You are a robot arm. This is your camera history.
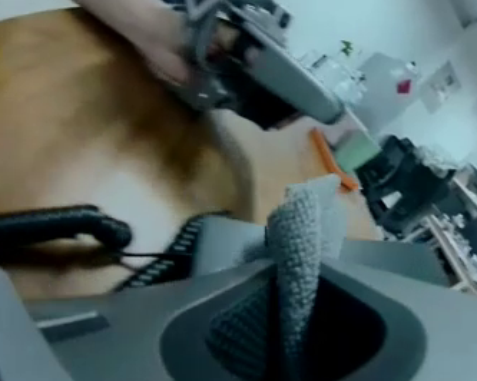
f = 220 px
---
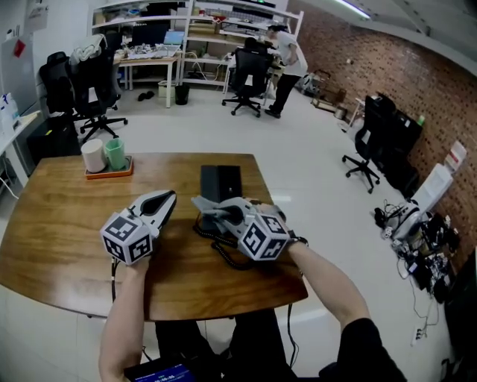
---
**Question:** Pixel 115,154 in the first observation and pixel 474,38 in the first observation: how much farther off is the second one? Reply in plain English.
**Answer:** Subtracting the depth of pixel 115,154 in the first observation from that of pixel 474,38 in the first observation gives 39.9 inches.

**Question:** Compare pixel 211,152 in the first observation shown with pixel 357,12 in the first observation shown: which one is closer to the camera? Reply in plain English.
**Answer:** For pixel 211,152 in the first observation shown versus pixel 357,12 in the first observation shown, closer to the camera is pixel 211,152 in the first observation shown.

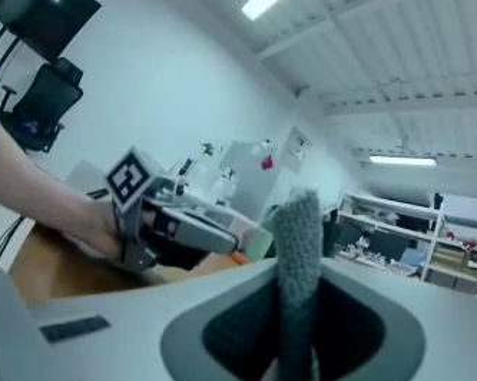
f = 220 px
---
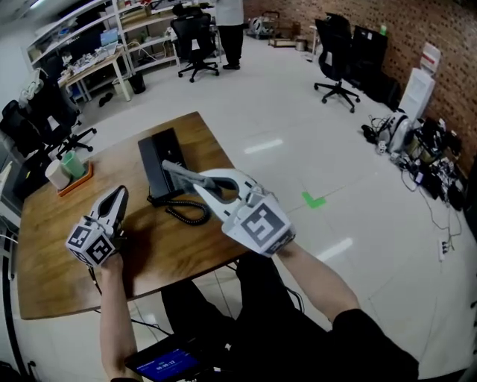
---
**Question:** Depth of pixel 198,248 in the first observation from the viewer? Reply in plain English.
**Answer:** In camera coordinates, pixel 198,248 in the first observation has a depth of 4.7 inches.

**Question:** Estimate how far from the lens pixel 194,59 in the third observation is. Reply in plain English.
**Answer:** Pixel 194,59 in the third observation sits 92.3 inches from the camera.

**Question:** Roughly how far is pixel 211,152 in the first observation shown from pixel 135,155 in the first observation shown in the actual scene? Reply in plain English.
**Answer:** A straight line from pixel 211,152 in the first observation shown to pixel 135,155 in the first observation shown would be 3.0 inches long.

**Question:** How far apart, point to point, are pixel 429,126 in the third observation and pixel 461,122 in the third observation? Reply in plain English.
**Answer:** Going straight from pixel 429,126 in the third observation to pixel 461,122 in the third observation covers 19.2 inches.

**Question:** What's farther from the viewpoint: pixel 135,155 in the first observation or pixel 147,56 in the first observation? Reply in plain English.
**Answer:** Looking at pixel 135,155 in the first observation and pixel 147,56 in the first observation, the one further back is pixel 147,56 in the first observation.

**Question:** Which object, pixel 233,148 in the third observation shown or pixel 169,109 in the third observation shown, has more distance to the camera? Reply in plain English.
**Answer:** Of pixel 233,148 in the third observation shown and pixel 169,109 in the third observation shown, the more remote from the camera is pixel 233,148 in the third observation shown.

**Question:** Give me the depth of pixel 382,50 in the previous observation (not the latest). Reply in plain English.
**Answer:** The picture puts pixel 382,50 in the previous observation (not the latest) at a depth of 63.7 inches.

